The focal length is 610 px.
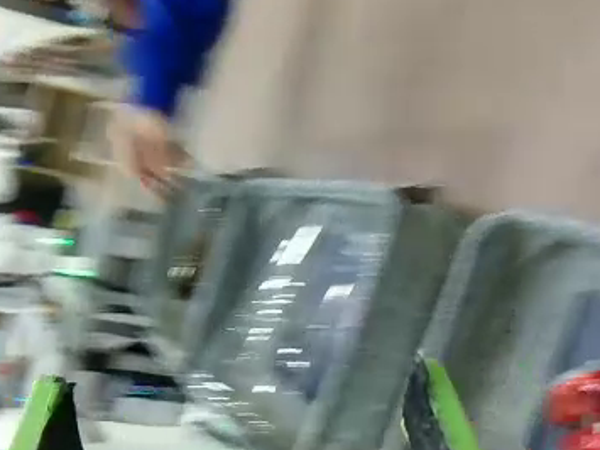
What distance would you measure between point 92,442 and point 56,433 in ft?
2.77

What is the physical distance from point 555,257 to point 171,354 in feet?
1.65

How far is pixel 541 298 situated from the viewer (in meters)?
0.37

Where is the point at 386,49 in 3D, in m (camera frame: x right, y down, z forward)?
(0.093, -0.181, 0.621)

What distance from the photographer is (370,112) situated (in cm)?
62.2

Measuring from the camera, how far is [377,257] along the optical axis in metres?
0.40

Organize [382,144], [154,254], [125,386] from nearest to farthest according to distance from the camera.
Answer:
1. [382,144]
2. [154,254]
3. [125,386]

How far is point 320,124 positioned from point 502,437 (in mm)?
434

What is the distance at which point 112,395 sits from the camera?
2558mm

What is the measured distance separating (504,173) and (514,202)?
0.087 feet

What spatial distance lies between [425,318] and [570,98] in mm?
185

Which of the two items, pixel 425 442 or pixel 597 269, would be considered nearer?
pixel 425 442

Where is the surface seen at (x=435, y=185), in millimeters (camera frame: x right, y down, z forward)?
(115, -33, 514)

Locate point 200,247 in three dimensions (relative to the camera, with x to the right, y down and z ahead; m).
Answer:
(-0.152, 0.035, 0.931)

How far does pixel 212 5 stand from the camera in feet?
2.08

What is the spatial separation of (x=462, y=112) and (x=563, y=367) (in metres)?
0.24

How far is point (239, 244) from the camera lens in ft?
2.15

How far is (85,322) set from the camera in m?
2.31

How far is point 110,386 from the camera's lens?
254.2 centimetres

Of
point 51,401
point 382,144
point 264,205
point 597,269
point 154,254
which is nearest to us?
point 51,401

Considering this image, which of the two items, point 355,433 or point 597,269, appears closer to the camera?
point 597,269

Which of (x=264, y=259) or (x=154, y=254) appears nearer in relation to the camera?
(x=264, y=259)

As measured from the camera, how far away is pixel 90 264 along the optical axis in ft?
7.60
